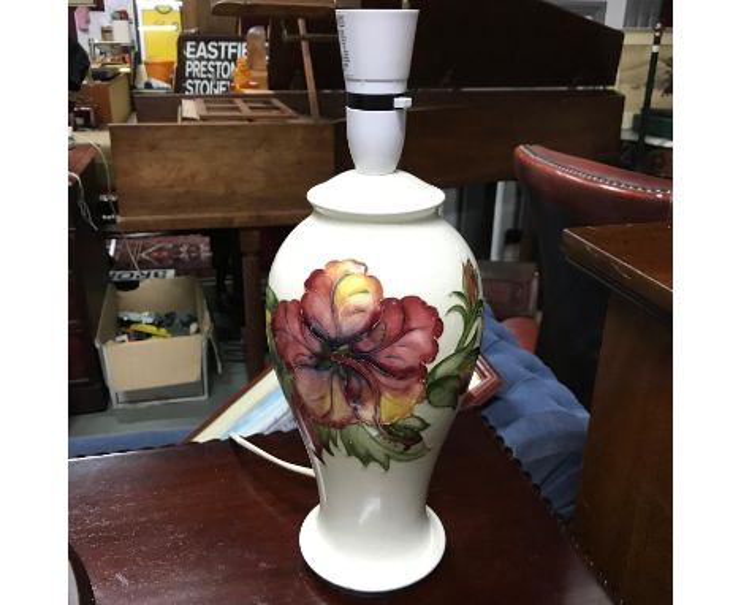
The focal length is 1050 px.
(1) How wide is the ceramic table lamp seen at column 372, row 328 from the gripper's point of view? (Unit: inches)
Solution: I'd say 5.1 in.
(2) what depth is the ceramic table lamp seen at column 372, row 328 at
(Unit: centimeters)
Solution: 63.7 cm from the camera.
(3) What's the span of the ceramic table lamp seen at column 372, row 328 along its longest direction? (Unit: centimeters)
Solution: 36.0 cm, roughly.
